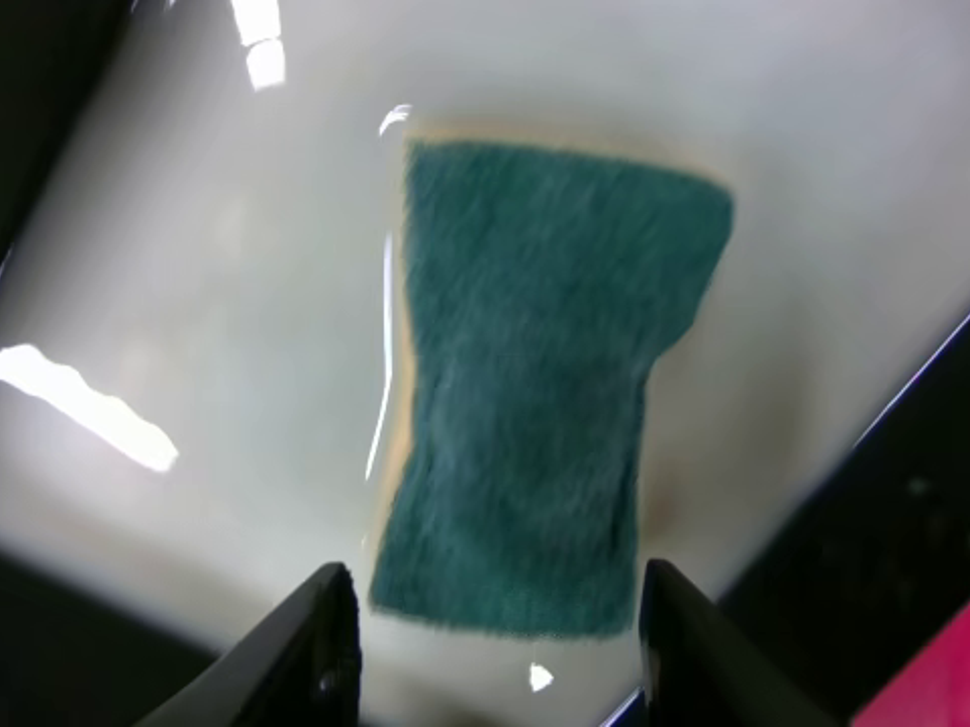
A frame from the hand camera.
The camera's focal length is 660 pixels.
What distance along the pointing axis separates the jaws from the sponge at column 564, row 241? That'd be 0.026 metres.
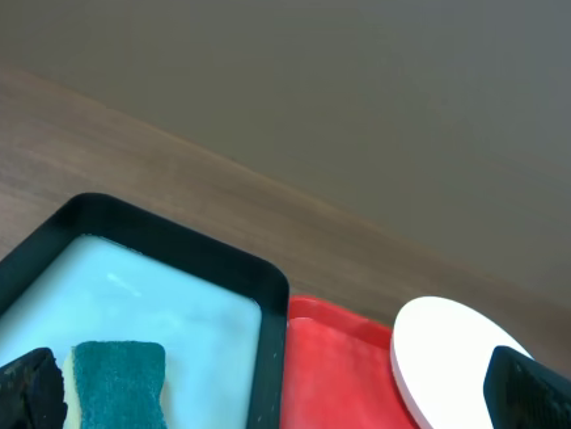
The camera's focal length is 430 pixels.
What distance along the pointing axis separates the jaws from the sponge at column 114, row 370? That'd be 0.103 metres.
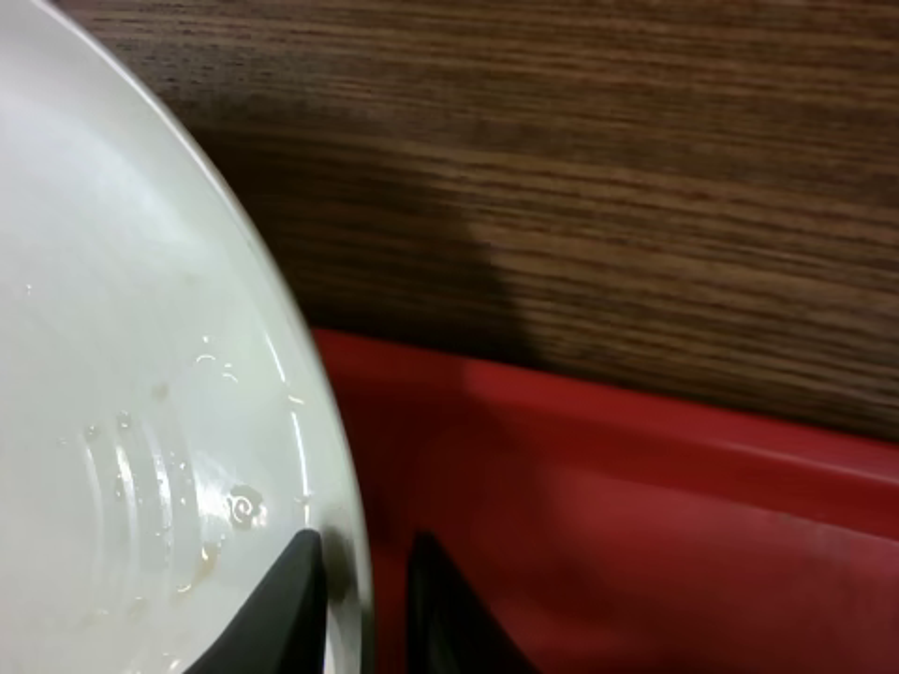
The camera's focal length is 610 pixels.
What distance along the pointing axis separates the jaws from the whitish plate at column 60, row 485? That'd be 0.016 metres.
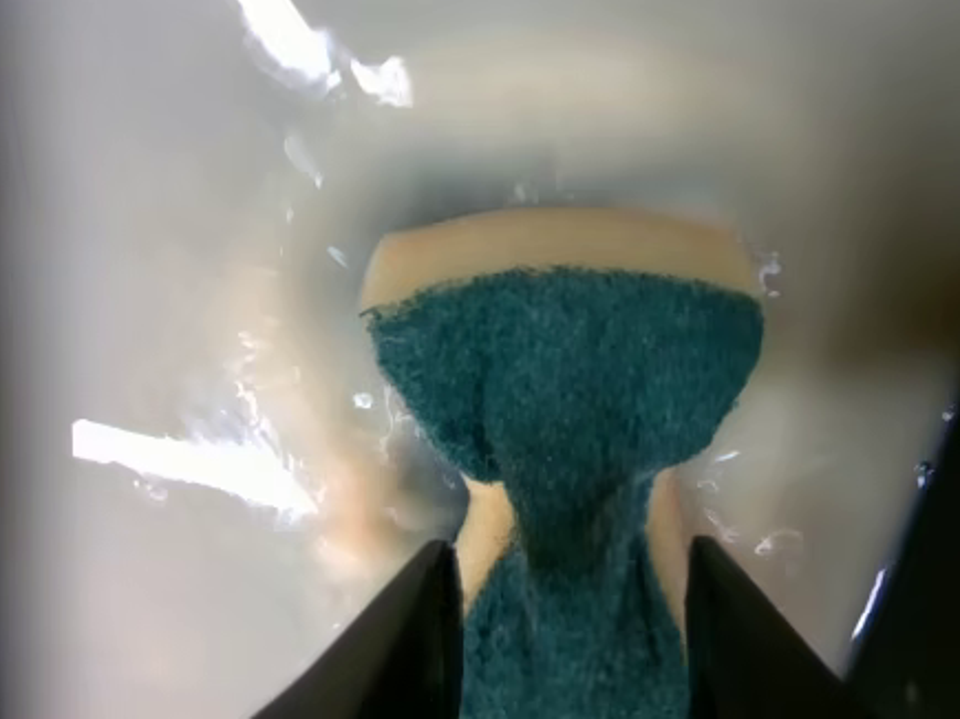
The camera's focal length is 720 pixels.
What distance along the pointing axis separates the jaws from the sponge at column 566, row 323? That'd be 0.007 metres.
